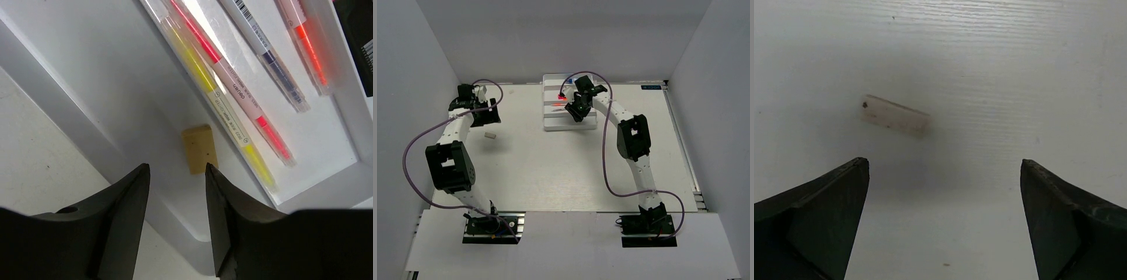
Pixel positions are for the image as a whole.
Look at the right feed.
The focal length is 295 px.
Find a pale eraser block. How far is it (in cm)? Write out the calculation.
Position in the image: (896, 115)
Opposite edges: (862, 106), (930, 128)
Size in pixels = √((930 - 862)² + (128 - 106)²) = 71 px
True size ≈ 5.6 cm
Distance from the camera = focal length × true size / size in pixels = 295 × 5.6 / 71 = 23.3 cm
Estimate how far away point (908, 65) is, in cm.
22.7
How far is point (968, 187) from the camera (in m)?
0.267
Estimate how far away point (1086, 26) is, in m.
0.234
